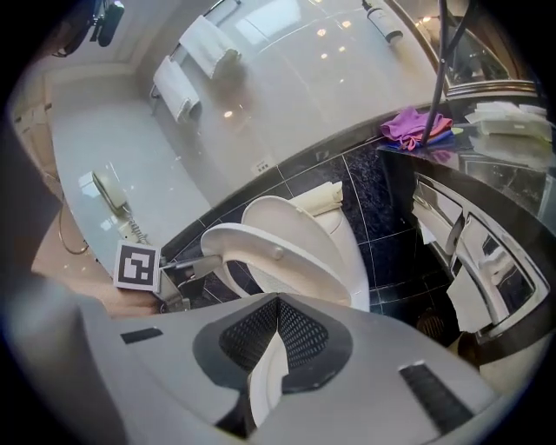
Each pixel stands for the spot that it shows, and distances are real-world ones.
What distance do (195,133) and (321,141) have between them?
558 mm

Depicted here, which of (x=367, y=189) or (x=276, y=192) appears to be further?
(x=276, y=192)

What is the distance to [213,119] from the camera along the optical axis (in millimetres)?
422

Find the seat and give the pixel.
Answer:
(278,251)

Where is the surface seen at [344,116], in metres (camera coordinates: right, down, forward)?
(0.206, -0.351, 0.318)

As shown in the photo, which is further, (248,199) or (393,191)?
(248,199)

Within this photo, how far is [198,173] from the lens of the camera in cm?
59.7

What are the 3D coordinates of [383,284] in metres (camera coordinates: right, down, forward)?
(0.656, 0.365, 0.659)

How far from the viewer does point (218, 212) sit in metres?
0.709

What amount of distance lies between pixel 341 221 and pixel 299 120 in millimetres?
367

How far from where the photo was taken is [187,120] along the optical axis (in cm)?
44.0

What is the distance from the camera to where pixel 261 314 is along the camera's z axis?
0.273 feet

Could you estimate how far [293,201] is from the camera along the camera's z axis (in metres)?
0.484

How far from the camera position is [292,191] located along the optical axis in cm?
52.2

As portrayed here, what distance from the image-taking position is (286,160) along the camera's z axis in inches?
17.94

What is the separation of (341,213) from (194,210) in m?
0.686

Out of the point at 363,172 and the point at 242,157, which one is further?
the point at 242,157

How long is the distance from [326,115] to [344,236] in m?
0.401
